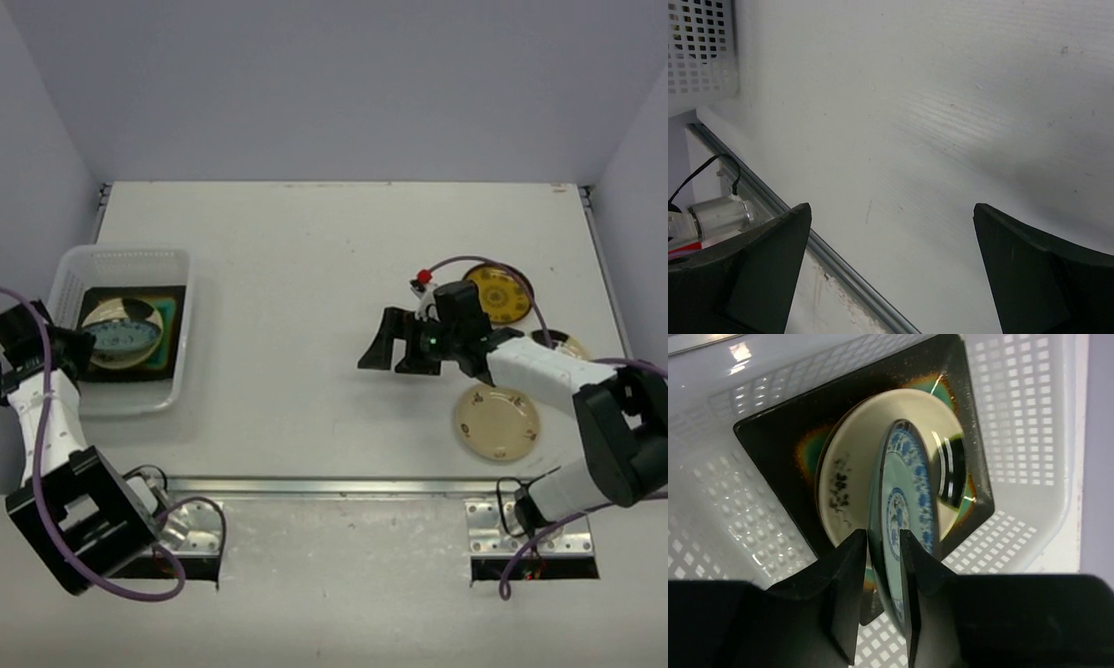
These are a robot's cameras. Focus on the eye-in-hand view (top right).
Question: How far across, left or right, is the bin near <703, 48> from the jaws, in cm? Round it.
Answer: Left 24 cm

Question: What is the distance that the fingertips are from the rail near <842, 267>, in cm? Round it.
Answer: About 22 cm

